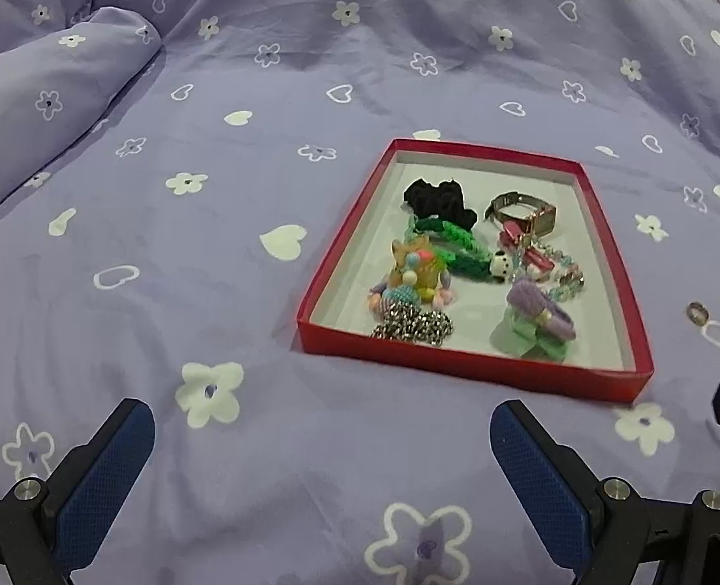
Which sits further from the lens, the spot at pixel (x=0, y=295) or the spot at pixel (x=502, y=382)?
The spot at pixel (x=0, y=295)
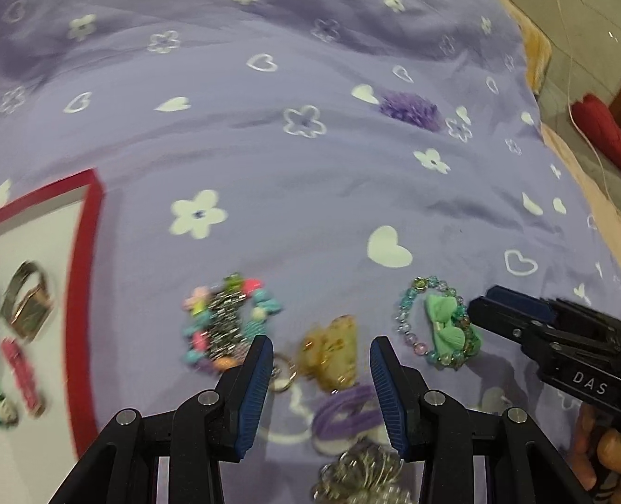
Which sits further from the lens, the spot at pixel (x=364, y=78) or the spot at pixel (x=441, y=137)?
The spot at pixel (x=364, y=78)
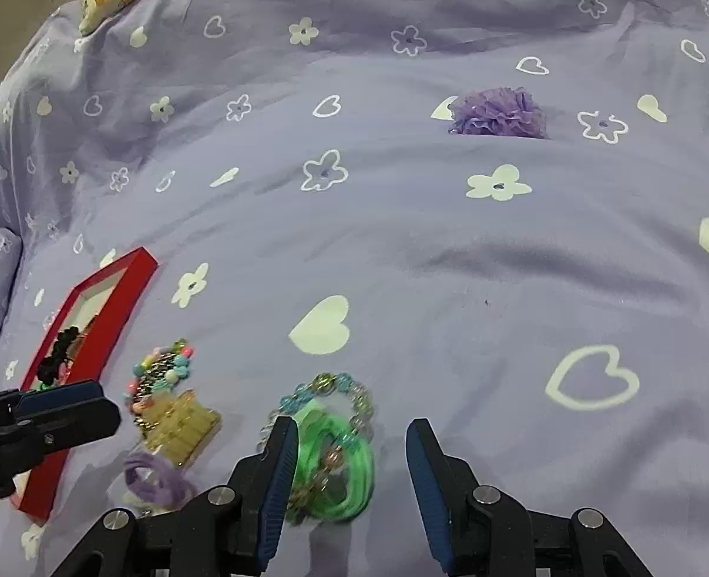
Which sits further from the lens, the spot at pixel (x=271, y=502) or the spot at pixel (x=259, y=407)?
The spot at pixel (x=259, y=407)
